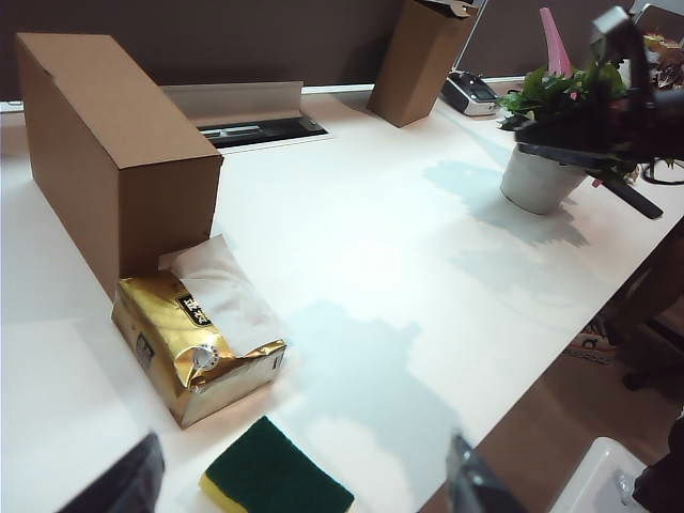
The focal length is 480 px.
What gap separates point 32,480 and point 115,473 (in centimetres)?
35.4

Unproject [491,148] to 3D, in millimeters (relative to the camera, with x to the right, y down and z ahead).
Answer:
(337, -265, 1174)

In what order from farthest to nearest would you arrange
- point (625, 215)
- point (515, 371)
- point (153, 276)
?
1. point (625, 215)
2. point (515, 371)
3. point (153, 276)

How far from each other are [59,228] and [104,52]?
194 millimetres

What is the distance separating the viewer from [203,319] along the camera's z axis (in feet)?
1.407

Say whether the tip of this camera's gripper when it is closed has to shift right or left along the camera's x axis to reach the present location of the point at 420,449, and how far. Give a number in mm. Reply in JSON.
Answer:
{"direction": "right", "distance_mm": 78}

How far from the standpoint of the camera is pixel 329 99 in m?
1.063

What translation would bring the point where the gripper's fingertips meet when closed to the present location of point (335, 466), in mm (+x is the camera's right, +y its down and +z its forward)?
(-5, 150, 343)

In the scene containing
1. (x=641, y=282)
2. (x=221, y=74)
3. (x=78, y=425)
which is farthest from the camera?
(x=641, y=282)

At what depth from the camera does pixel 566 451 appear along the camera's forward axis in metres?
1.556

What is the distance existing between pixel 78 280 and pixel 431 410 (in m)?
0.389

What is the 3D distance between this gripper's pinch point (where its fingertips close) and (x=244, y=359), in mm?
339

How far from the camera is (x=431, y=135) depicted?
1.109 metres

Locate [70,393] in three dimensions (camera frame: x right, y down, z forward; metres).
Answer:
(-0.235, 0.114, 0.408)

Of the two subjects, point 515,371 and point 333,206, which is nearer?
point 515,371

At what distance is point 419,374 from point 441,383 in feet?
0.091

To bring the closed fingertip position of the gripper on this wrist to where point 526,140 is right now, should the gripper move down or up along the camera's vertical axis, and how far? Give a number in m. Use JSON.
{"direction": "up", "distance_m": 0.144}

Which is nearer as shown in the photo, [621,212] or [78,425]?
[78,425]

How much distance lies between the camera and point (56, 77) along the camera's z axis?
1.427ft

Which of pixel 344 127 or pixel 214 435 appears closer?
pixel 214 435

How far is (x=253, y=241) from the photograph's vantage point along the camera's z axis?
0.629 m

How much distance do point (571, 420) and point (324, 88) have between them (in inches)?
53.93

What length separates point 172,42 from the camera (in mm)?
741

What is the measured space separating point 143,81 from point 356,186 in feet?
1.342

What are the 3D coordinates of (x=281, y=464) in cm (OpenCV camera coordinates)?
(-5.6, 16.7, 39.3)

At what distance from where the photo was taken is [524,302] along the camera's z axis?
2.397 feet

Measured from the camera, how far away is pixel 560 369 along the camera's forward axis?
6.067ft
